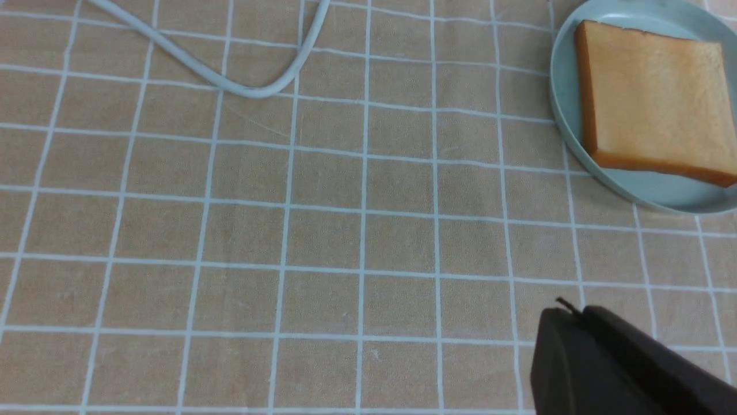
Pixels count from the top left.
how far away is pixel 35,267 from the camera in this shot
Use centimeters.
Approximately 29.0 centimeters.

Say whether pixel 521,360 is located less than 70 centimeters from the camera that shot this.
Yes.

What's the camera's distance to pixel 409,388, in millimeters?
Approximately 300 millimeters.

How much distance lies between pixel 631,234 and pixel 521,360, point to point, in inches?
Approximately 4.8 inches.

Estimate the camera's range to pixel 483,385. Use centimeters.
Approximately 30.7 centimeters.

